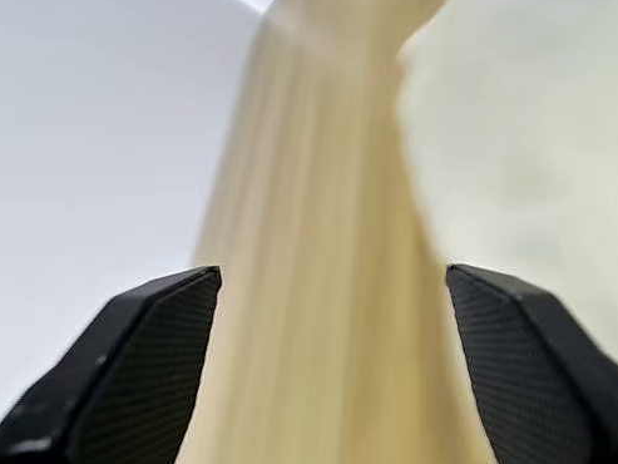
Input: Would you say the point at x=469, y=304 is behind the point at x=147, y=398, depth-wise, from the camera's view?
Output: Yes
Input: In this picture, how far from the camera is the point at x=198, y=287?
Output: 0.089 m
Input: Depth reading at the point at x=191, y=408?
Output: 0.085 m
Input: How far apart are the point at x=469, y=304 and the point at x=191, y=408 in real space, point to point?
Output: 0.067 m
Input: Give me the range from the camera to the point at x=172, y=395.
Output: 0.076 m
